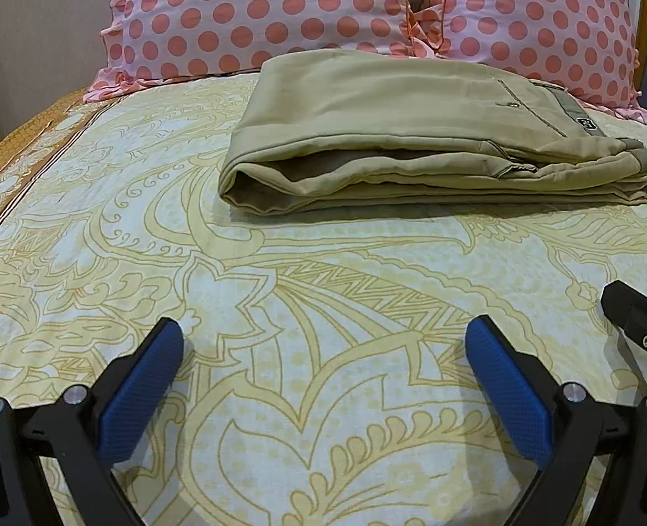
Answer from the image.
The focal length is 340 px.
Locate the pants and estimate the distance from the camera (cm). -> 416,133, 16.1 cm
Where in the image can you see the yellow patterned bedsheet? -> 272,338
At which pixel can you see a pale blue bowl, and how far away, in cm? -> I can't tell, because I don't see any pale blue bowl.
